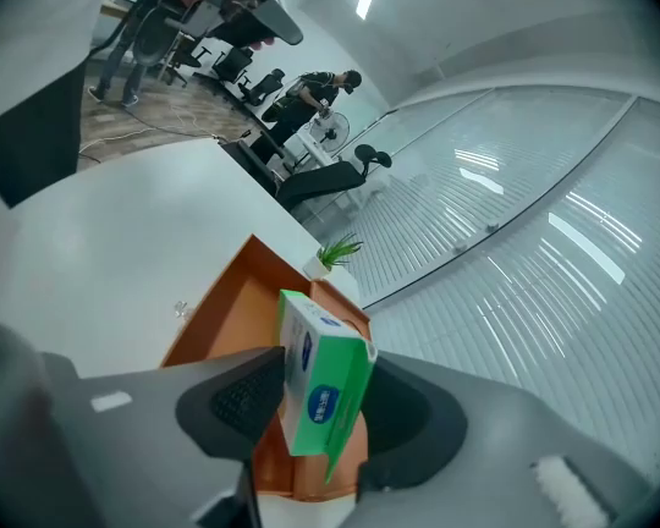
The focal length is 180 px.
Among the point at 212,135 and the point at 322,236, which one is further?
the point at 212,135

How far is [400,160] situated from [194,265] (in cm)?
131.9

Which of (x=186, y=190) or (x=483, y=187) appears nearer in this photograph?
(x=186, y=190)

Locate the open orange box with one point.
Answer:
(219, 317)

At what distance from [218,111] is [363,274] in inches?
124.73

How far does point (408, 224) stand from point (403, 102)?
3.64m

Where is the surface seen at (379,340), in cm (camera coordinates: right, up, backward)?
(13.7, -21.0, -48.1)

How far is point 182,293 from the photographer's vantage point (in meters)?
0.19

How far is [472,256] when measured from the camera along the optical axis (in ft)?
1.40

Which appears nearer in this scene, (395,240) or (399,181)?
(395,240)

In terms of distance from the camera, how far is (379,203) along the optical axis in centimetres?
94.7

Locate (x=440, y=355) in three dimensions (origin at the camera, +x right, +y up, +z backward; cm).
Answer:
(24.3, -20.0, -35.1)

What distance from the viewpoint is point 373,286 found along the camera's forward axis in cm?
60.6

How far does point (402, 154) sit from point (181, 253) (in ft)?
4.64

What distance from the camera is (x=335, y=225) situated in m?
1.15

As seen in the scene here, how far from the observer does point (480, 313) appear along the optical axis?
34.0cm

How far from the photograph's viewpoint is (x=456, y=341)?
34.5 cm

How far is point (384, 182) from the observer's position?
3.493 ft
